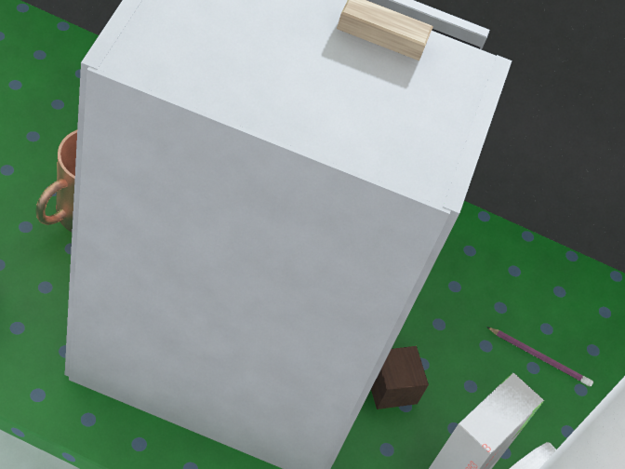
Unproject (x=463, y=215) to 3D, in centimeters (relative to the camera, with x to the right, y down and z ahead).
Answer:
(18.6, -2.3, 146.9)

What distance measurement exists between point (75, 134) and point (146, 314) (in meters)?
0.299

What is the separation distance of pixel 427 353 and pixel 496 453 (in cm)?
21.8

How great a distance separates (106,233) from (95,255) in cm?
4.1

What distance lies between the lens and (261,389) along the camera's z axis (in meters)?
1.122

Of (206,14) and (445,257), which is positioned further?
(445,257)

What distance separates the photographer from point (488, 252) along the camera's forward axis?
56.84 inches

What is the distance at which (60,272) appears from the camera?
1.313 meters

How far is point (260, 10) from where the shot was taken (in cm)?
92.3

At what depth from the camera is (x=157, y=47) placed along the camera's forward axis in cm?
88.0

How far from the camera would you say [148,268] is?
1028 millimetres

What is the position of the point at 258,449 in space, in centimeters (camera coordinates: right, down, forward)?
(-5.6, 22.0, 121.8)

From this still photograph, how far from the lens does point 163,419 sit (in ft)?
4.058

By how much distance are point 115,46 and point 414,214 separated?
0.251 meters

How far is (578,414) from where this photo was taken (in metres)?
1.338

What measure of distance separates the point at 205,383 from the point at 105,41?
40.1 cm

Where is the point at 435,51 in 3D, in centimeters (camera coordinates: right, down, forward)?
(9.6, -14.3, 93.4)

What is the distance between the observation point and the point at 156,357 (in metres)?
1.143

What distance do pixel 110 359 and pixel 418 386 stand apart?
12.89 inches
